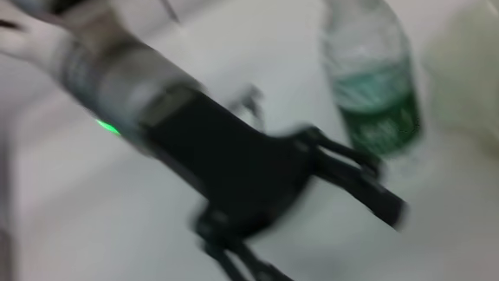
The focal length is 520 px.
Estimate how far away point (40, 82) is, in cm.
72.7
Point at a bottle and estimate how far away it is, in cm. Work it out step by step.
Position in the image: (366, 46)
Opposite edges: (332, 91), (413, 79)
Apparent span = sqrt((413 - 332)**2 + (91 - 79)**2) = 82 px
Actual span ~ 5.5 cm
Distance from the camera = focal length * actual span / apparent span = 520 * 5.5 / 82 = 34.9 cm
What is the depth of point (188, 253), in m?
0.469
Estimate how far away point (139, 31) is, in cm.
73.5
